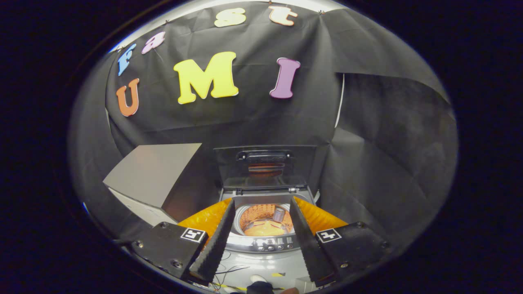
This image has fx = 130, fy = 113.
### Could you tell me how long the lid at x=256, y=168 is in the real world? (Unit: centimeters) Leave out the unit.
33.8

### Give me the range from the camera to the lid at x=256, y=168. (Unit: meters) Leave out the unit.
0.451

